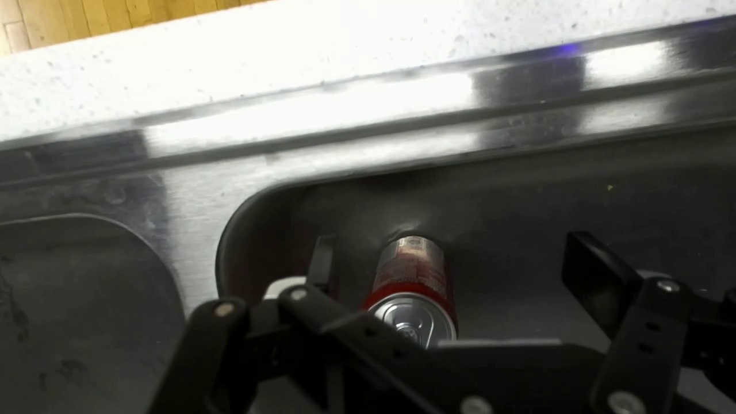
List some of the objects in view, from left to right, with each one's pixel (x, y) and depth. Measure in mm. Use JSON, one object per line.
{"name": "red soda can", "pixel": [411, 293], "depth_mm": 230}
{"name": "stainless steel sink", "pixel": [416, 83], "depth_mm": 181}

